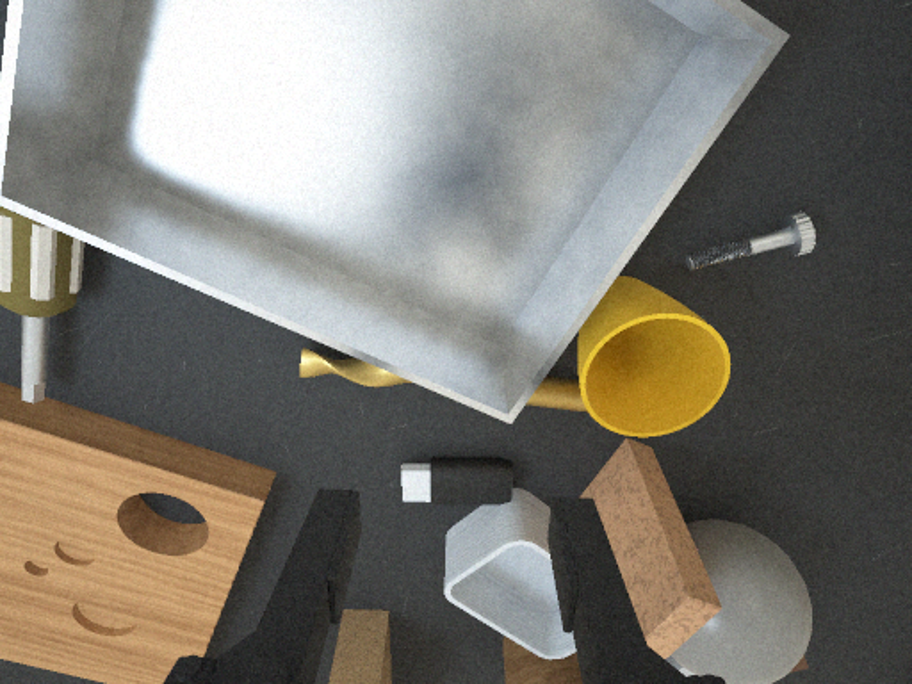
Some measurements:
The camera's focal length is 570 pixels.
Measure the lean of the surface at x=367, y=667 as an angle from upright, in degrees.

0°

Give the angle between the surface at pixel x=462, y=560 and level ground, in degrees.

89°

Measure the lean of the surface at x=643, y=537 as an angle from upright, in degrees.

0°

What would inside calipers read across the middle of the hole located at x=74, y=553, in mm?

18mm

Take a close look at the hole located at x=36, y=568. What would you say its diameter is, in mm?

11mm

